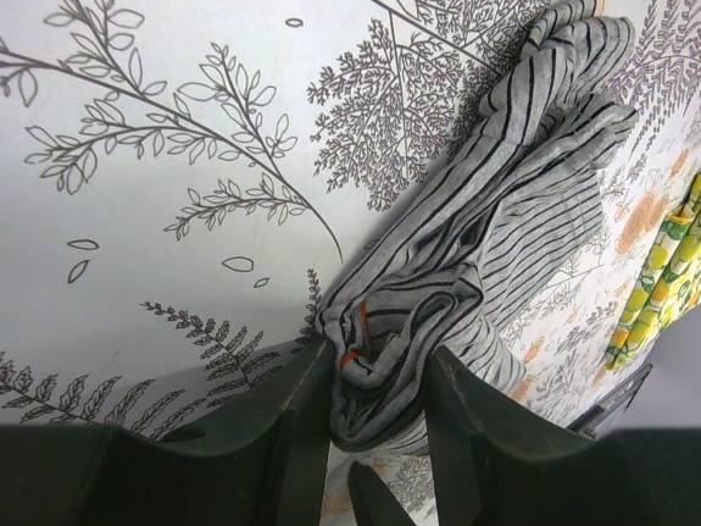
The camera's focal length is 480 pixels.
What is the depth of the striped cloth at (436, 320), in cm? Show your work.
Physical size ≈ 13.6 cm
Endpoints: (340, 447), (607, 97)
Apparent size = sqrt((607 - 340)^2 + (447 - 97)^2) = 440 px
Depth = focal length * physical size / apparent size = 480 * 13.6 / 440 = 14.8 cm
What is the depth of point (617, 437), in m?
0.034
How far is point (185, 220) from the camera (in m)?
0.099
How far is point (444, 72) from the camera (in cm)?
13.0
